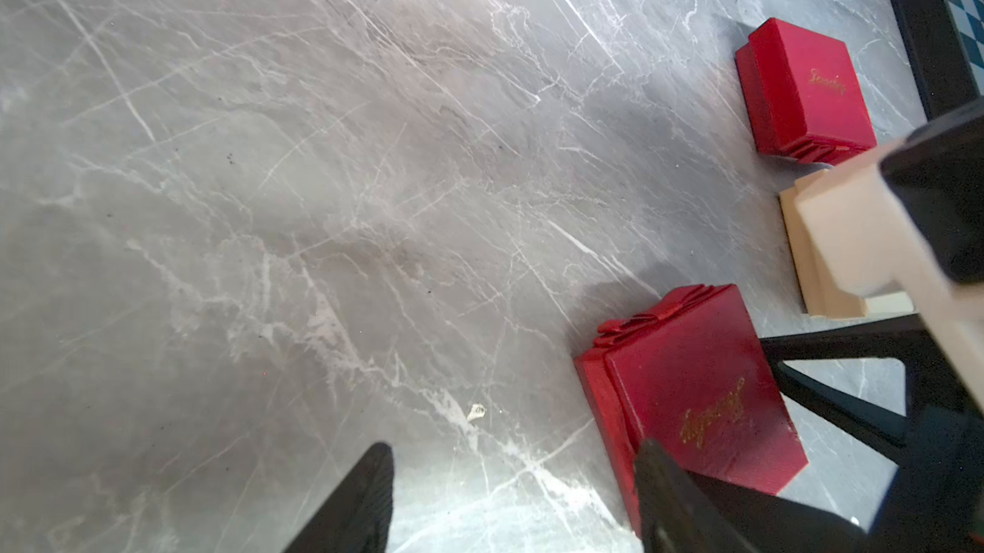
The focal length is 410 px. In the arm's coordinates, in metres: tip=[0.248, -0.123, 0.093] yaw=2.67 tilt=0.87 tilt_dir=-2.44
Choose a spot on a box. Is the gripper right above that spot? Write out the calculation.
Box: pixel (800, 81)
Spot straight below the gripper: (433, 424)
Gap right in the picture ≈ 0.226 m
Gap up in the picture ≈ 0.191 m
Picture right, in the arm's axes = (cos(yaw), sin(yaw)) = (cos(2.67), sin(2.67)) = (-0.891, 0.454)
Picture up, in the arm's axes = (-sin(yaw), cos(yaw)) = (-0.454, -0.891)
Move = gap right × picture right + gap up × picture up = 0.226 × (-0.891, 0.454) + 0.191 × (-0.454, -0.891) = (-0.288, -0.068) m
New position = tip + move = (0.248, -0.123) + (-0.288, -0.068) = (-0.040, -0.191) m
Length of the move = √((-0.288)² + (-0.068)²) = 0.296 m
Lined up (within 0.02 m)? 0.296 ≥ 0.02, so no
